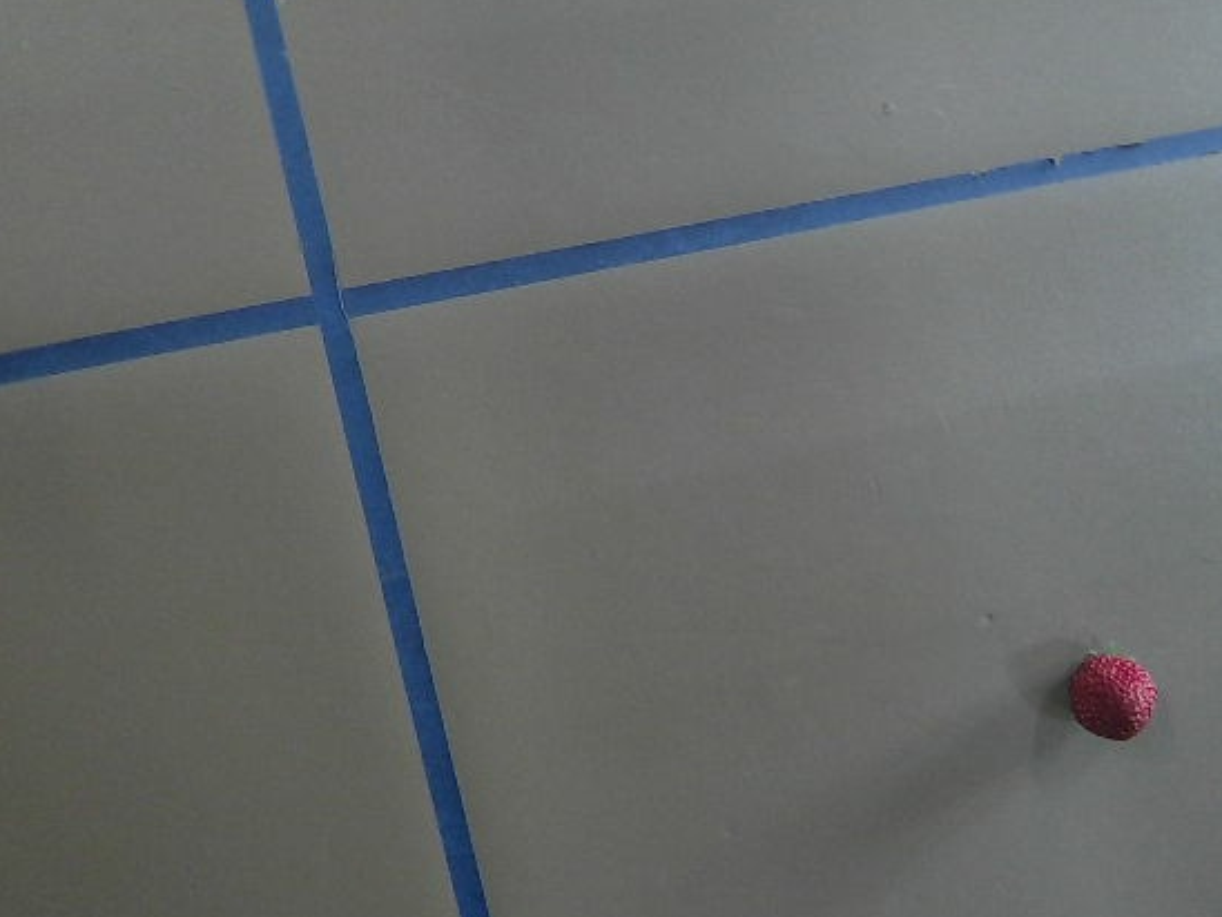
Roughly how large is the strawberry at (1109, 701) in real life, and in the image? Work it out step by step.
True size ≈ 3.0 cm
Edge pixels: (1101, 737), (1121, 657)
Apparent size = √((1121 − 1101)² + (737 − 657)²) = 82 px
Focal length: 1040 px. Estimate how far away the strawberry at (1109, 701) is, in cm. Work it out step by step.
Depth = focal length × true size / apparent size = 1040 × 3.0 / 82 = 38.0 cm
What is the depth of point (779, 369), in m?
0.372
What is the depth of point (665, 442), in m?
0.366
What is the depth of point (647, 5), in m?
0.361
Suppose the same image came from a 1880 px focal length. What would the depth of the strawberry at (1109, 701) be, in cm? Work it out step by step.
Depth = focal length × true size / apparent size = 1880 × 3.0 / 82 = 68.8 cm
